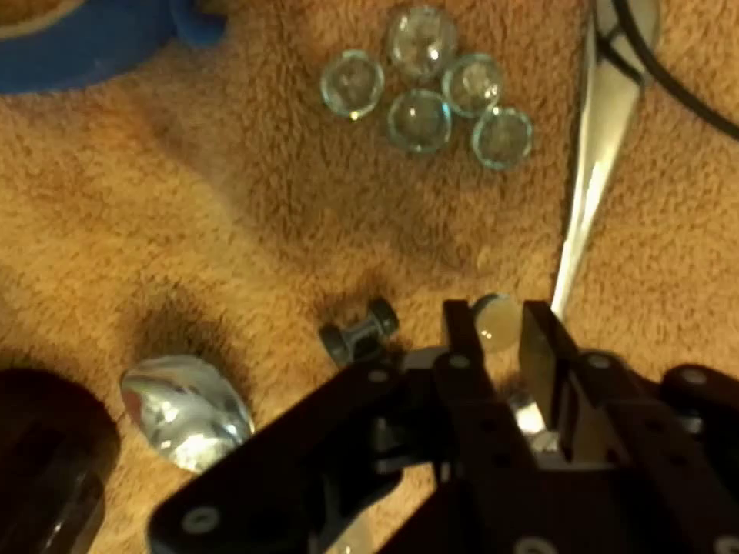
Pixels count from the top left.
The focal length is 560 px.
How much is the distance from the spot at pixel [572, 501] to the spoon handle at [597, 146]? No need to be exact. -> 0.12 m
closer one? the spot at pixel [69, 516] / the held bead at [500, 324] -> the spot at pixel [69, 516]
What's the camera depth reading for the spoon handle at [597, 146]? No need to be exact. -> 0.17 m
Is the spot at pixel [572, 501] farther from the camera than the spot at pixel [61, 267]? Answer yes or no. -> no
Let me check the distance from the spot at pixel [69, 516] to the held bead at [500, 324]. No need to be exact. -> 0.14 m
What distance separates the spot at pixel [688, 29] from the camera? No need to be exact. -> 0.16 m
